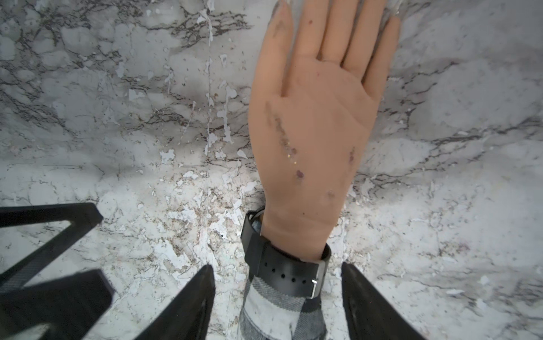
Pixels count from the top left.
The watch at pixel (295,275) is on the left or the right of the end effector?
Right for the watch at pixel (295,275).

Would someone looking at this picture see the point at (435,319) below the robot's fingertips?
Yes.

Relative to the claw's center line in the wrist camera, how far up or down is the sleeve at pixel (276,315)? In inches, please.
About 1.5 inches down.

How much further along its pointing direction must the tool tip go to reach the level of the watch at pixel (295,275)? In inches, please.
I'd say 0.4 inches.

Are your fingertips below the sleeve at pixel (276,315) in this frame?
No.

